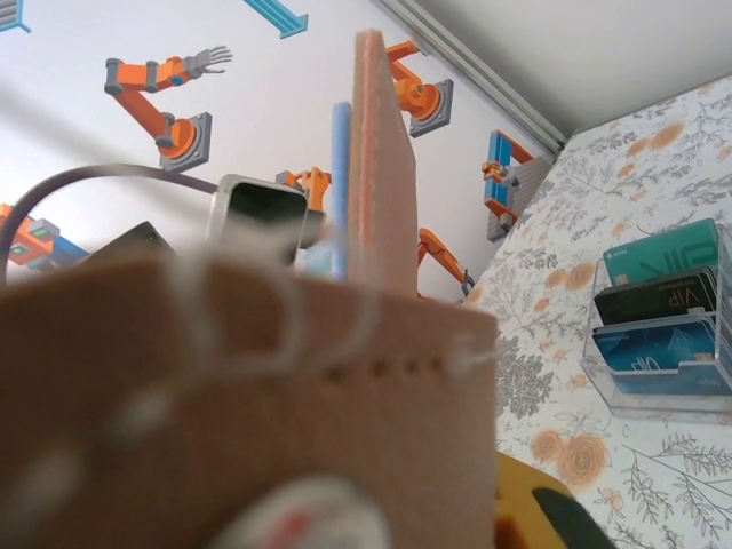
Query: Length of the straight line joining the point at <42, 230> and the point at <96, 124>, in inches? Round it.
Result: ~7 inches
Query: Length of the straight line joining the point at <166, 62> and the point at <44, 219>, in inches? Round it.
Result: ~12 inches
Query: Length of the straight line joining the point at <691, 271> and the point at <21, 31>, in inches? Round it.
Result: ~35 inches
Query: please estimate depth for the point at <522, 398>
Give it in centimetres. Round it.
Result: ~47 centimetres
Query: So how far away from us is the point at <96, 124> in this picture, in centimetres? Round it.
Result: ~68 centimetres
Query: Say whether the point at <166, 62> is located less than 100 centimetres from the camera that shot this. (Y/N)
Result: Y
